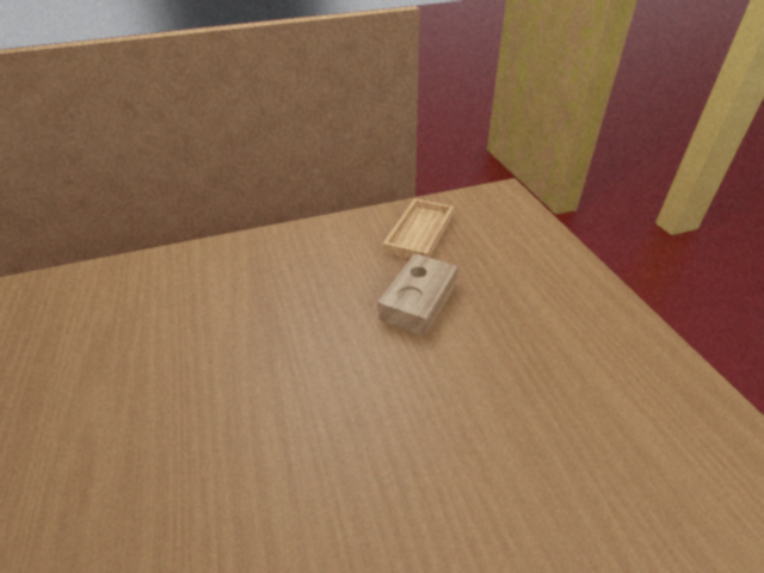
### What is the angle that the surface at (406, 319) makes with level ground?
89 degrees

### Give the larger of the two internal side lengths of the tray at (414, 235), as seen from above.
3.1 inches

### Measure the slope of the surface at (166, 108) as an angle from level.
90 degrees

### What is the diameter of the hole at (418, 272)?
0.6 inches

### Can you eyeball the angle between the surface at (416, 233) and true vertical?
90 degrees

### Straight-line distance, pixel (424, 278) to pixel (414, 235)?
3.4 inches

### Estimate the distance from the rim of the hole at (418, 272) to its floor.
0.3 inches

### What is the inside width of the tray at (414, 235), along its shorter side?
1.5 inches

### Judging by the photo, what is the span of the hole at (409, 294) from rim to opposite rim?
0.8 inches

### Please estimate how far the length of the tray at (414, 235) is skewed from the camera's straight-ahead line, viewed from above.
24 degrees

